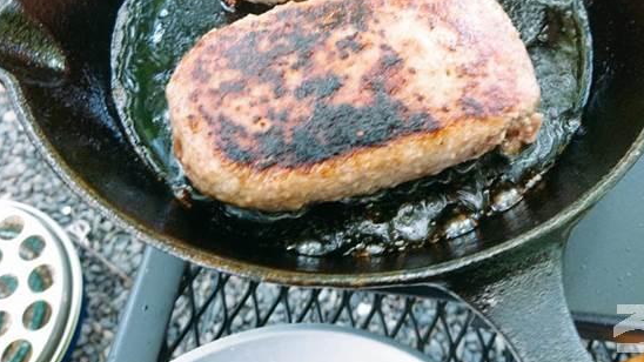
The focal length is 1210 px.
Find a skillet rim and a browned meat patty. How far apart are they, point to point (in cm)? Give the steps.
Skillet rim: at (342, 277), depth ≈ 32.5 cm
Browned meat patty: at (350, 94), depth ≈ 36.3 cm
Difference in the image plane ≈ 4.7 cm
Depth difference = 36.3 - 32.5 = 3.8 cm
Total distance = sqrt(difference in the image plane^2 + depth difference^2) = sqrt(4.7^2 + 3.8^2) = 6.0 cm
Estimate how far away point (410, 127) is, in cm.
35.9
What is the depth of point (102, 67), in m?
0.398
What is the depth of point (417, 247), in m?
0.369
